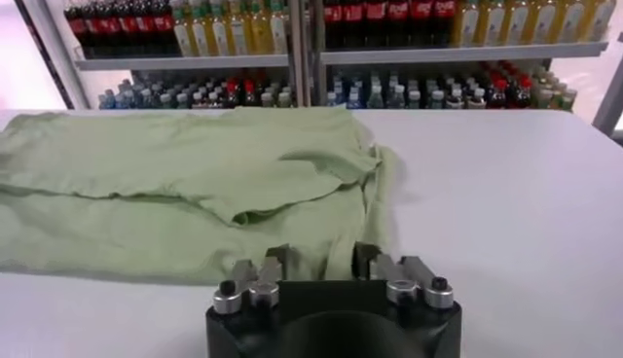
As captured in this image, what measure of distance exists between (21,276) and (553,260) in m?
0.402

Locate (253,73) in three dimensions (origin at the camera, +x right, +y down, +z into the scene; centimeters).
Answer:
(-25.9, -45.9, 135.2)

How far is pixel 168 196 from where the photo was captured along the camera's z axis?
32.3cm

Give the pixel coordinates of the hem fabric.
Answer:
(321,264)

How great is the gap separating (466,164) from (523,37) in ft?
3.053

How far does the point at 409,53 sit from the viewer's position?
3.446 ft

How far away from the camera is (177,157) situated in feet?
1.298

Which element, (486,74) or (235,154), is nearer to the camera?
(235,154)

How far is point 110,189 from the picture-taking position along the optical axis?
13.30 inches

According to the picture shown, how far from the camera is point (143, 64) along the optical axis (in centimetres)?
121.1

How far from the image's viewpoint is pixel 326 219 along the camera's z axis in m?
0.280

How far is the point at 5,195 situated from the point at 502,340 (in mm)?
483

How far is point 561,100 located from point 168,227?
4.172 ft

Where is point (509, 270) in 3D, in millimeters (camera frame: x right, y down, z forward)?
(138, 63, 228)

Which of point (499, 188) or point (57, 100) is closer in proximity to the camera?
point (499, 188)

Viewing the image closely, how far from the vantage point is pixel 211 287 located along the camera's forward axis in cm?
23.2

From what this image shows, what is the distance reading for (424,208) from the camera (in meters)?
0.290

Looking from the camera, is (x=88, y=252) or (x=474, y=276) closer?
(x=474, y=276)
